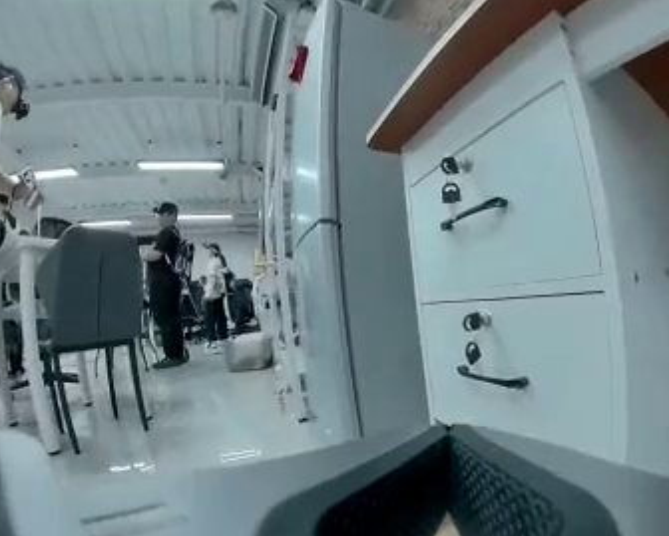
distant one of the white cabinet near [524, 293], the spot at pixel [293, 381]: spot at pixel [293, 381]
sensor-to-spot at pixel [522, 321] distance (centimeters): 24.3
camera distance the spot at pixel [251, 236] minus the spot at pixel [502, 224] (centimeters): 480.9
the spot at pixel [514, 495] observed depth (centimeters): 5.8
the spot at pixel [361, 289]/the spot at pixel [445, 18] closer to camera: spot at pixel [361, 289]
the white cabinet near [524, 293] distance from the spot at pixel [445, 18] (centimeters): 155.3
